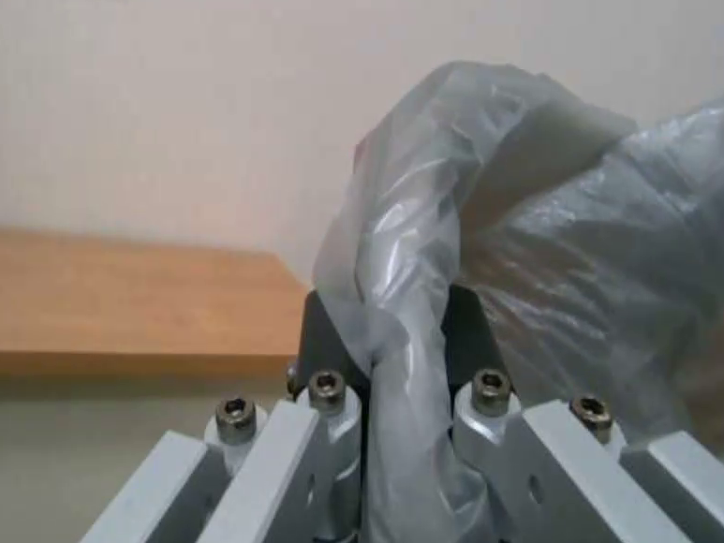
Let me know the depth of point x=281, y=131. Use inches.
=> 26.0
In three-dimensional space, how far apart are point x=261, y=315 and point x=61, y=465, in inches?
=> 6.9
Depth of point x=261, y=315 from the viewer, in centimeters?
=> 41.2
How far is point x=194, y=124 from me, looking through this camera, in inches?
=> 24.1
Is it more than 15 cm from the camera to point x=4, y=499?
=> Yep.
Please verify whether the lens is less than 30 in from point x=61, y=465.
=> Yep.
